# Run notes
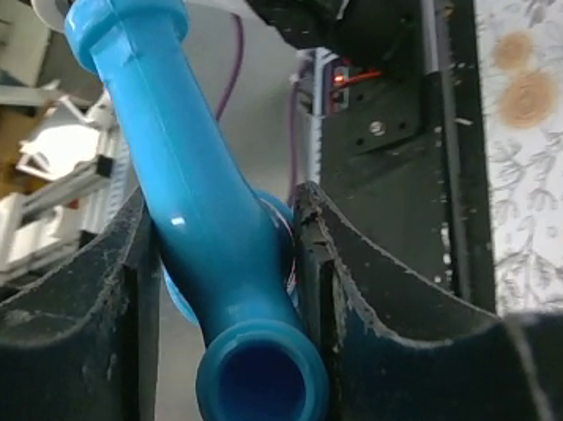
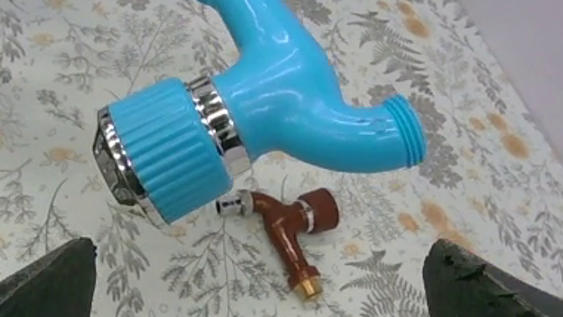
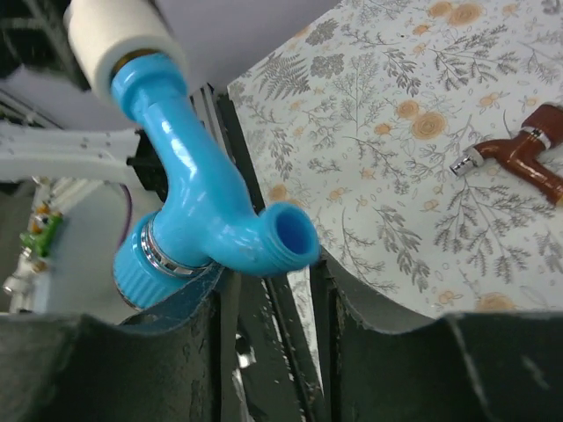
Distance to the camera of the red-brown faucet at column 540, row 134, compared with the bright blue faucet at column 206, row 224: farther.
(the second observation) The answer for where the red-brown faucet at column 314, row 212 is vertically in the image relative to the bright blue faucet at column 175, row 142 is down.
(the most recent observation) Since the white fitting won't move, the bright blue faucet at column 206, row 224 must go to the left in the image to meet it.
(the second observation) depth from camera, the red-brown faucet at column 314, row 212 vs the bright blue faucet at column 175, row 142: farther
